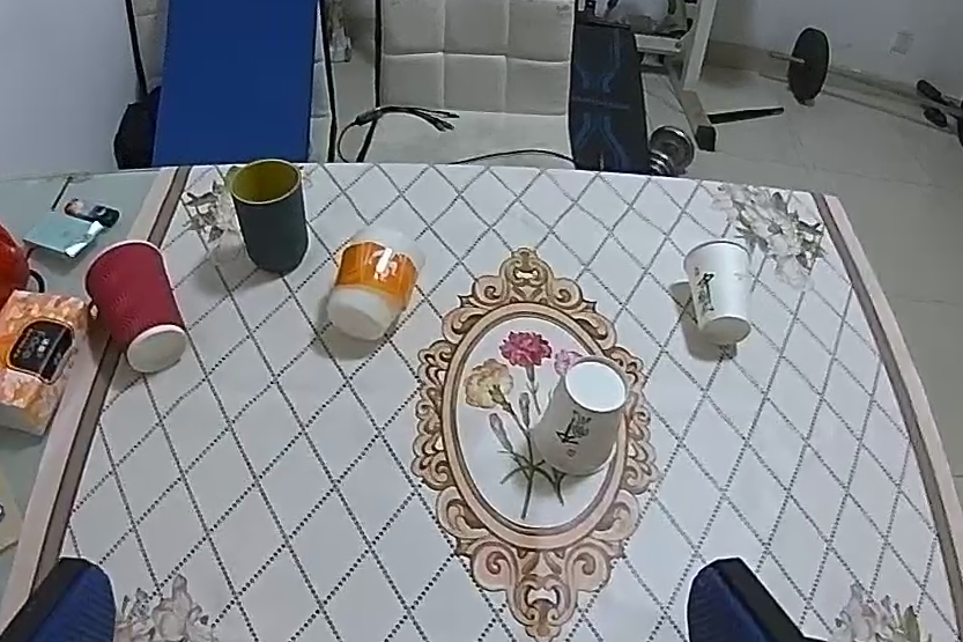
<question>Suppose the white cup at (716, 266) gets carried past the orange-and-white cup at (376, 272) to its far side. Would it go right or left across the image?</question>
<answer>left</answer>
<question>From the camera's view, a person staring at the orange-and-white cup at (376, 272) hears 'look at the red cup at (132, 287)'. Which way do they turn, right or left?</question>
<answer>left</answer>
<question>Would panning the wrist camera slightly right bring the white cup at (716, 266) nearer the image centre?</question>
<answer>yes</answer>
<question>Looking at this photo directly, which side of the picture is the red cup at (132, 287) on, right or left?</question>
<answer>left</answer>
